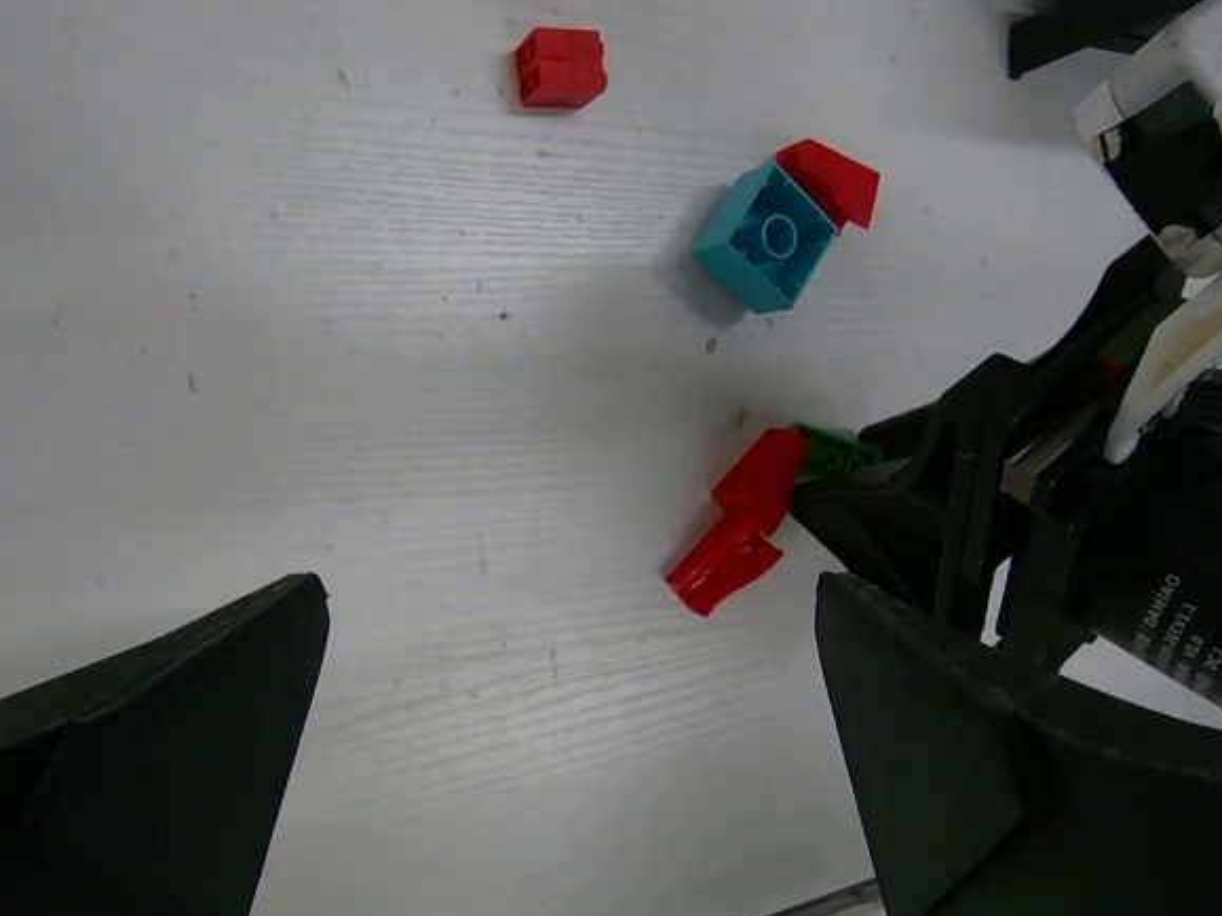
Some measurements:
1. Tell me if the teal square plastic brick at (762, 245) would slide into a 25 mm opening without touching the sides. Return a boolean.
false
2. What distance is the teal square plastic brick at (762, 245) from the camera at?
around 24.9 cm
